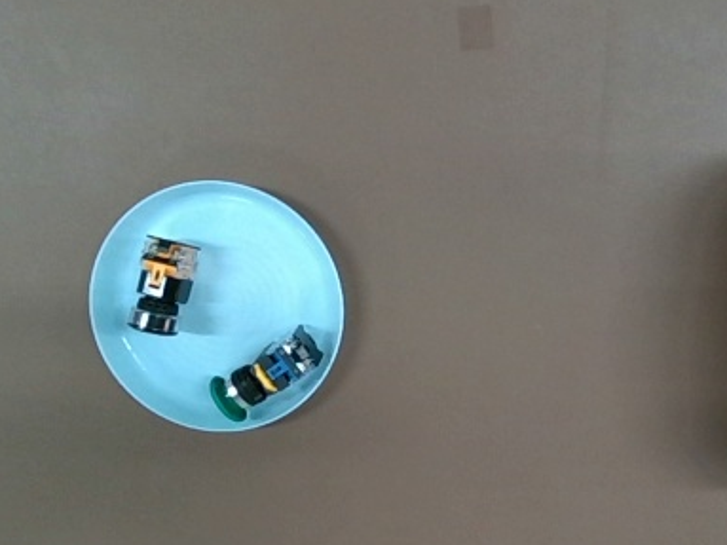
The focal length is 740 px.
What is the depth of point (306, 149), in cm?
53.2
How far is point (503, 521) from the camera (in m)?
0.577
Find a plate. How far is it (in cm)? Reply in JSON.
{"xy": [257, 242], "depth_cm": 54.1}
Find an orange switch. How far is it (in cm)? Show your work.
Pixel: (167, 287)
Endpoints: (154, 332), (173, 241)
Size in the image = √((173 - 154)² + (332 - 241)²) = 93 px
Real size ≈ 6.6 cm
Depth = focal length × real size / size in the image = 740 × 6.6 / 93 = 52.5 cm
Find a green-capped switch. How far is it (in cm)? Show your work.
Pixel: (272, 371)
Endpoints: (216, 406), (317, 345)
Size in the image = √((317 - 216)² + (406 - 345)²) = 118 px
Real size ≈ 8.5 cm
Depth = focal length × real size / size in the image = 740 × 8.5 / 118 = 53.3 cm
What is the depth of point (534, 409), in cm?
56.2
